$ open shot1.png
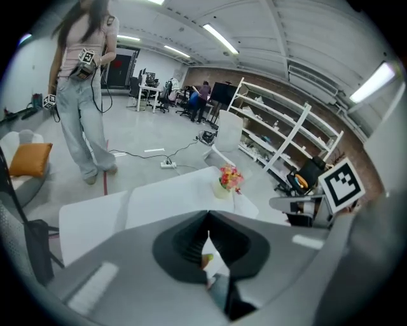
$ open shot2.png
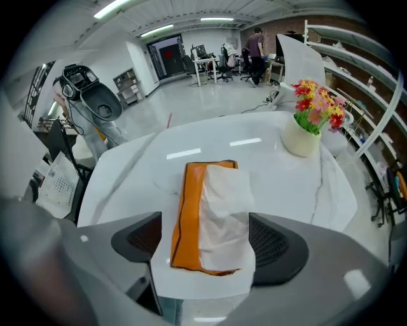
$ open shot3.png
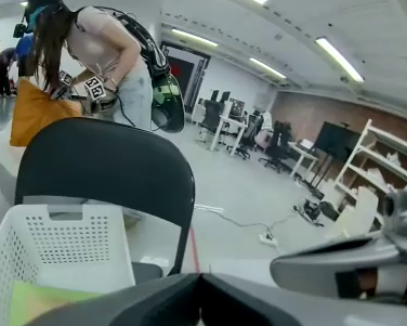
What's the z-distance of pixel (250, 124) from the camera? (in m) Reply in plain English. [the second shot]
Approximately 0.31 m.
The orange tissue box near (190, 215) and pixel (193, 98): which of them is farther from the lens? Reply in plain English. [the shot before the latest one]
Pixel (193, 98), I'd say.
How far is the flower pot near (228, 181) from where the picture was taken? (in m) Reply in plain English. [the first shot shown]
Estimated at 0.47 m.
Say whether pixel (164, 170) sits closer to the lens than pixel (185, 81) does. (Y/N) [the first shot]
Y.
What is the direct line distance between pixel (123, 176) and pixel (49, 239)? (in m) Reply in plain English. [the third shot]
approx 0.24 m
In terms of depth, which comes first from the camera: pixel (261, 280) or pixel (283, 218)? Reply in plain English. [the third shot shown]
Pretty sure it's pixel (261, 280).
